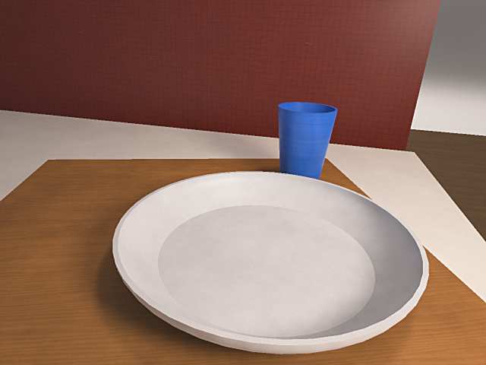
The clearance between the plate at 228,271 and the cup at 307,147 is 28 millimeters.
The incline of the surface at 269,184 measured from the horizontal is 51°.
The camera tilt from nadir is 67°.
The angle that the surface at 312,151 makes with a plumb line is 6°.
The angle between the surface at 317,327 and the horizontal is 0°.
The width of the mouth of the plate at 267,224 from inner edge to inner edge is 246 millimeters.
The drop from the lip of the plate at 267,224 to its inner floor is 29 millimeters.
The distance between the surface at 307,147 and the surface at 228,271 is 201 millimeters.
